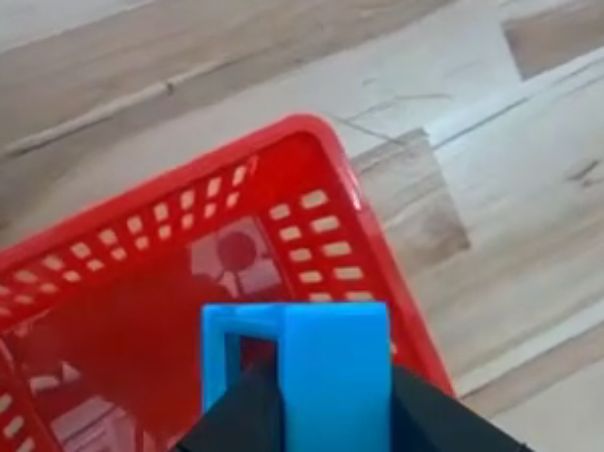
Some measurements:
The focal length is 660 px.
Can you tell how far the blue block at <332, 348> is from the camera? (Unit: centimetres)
8.8 centimetres
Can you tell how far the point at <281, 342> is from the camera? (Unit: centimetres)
8.8 centimetres
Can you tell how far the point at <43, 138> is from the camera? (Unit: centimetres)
18.8 centimetres
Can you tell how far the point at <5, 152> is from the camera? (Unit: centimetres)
18.5 centimetres
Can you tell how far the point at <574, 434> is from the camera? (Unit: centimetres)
23.3 centimetres
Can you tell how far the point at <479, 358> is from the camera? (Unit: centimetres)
22.3 centimetres
